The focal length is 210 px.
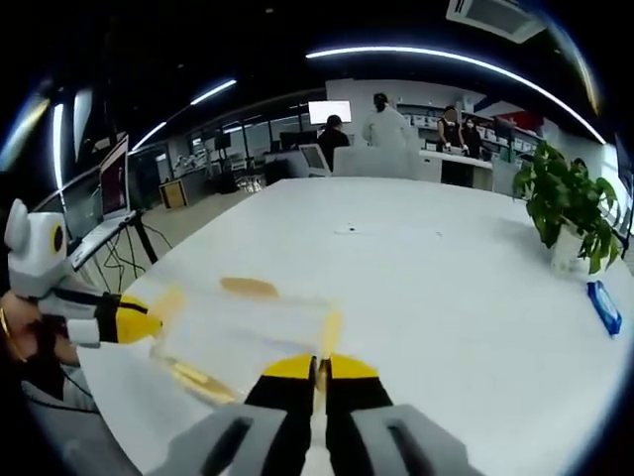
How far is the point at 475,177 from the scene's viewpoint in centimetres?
205.4

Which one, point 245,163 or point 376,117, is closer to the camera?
point 376,117

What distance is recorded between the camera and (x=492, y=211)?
0.547 meters

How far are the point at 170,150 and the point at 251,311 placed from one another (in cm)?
600.5

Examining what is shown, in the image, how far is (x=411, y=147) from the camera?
5.666 feet

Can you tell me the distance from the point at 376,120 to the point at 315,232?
171.5cm

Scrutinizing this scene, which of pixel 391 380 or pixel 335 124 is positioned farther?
pixel 335 124

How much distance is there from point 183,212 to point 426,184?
3.833 meters

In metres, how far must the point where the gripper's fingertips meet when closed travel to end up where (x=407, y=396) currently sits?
0.128

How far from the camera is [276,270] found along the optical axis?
0.378m

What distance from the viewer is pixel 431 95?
8.297 feet

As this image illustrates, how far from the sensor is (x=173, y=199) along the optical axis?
3.612 metres

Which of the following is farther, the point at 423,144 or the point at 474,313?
the point at 423,144

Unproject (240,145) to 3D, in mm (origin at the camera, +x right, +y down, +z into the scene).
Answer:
(-1778, -2464, 4070)

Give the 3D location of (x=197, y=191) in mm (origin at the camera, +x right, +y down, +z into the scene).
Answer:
(-2554, -1300, 3760)

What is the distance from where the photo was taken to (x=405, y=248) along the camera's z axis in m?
0.399

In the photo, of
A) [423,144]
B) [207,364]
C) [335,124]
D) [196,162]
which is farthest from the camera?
[196,162]

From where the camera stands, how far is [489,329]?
20.4 centimetres

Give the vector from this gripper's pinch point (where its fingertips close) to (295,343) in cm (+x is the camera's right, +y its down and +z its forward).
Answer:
(-3.9, 5.7, 11.3)

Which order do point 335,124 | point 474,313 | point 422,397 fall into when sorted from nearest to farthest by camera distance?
1. point 422,397
2. point 474,313
3. point 335,124

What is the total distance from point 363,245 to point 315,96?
418.2 centimetres

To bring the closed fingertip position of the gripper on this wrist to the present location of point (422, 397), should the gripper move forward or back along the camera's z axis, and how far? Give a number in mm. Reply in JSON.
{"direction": "forward", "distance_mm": 31}

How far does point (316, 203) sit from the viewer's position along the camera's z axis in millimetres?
673

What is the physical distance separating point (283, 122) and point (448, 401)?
182.08 inches

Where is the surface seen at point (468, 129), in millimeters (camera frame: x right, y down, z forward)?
(2405, -1987, 2249)

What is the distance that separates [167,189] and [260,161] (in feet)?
7.112

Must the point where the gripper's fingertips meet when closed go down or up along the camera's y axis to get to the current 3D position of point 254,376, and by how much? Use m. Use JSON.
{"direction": "down", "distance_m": 0.086}
